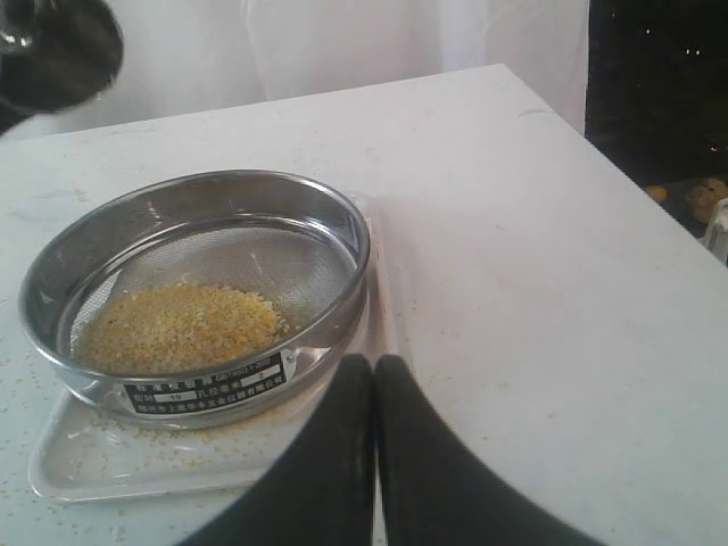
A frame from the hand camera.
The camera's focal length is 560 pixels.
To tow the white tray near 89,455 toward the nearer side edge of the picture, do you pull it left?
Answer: yes
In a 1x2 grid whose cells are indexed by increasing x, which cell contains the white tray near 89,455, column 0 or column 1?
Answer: column 0
